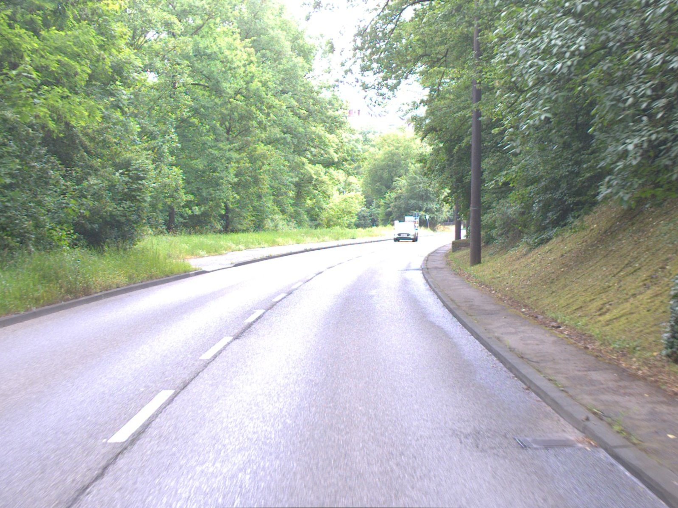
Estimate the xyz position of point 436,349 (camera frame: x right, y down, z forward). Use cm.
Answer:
(122, 118, 1821)

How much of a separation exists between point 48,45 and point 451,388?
17851mm

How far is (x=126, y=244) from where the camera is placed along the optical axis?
40.1 metres

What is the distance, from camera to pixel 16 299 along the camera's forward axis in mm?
22151

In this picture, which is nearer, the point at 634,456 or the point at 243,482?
the point at 243,482

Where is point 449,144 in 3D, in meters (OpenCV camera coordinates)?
(4.45, -4.39, 58.49)

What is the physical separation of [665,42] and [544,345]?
13.4 ft

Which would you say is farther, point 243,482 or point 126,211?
point 126,211

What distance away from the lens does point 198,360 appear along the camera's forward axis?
16057 mm

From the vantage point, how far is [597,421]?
10.7 metres

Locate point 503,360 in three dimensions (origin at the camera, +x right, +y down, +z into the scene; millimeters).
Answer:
(1893, 1212, 16719)

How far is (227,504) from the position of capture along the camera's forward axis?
797 centimetres

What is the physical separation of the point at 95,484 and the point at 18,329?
12092mm

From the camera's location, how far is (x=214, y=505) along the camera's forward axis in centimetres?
796

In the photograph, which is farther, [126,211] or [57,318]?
[126,211]

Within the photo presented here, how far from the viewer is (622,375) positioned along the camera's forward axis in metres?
13.8

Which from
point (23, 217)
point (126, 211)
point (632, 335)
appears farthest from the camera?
point (126, 211)

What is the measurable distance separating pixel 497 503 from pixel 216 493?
159 centimetres

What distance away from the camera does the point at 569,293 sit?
24264mm

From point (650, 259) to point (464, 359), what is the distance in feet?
20.8

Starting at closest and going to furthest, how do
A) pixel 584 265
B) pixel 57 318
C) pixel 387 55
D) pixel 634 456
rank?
1. pixel 634 456
2. pixel 57 318
3. pixel 584 265
4. pixel 387 55

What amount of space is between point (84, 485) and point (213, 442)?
1887mm

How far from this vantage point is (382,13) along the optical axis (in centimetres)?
4993
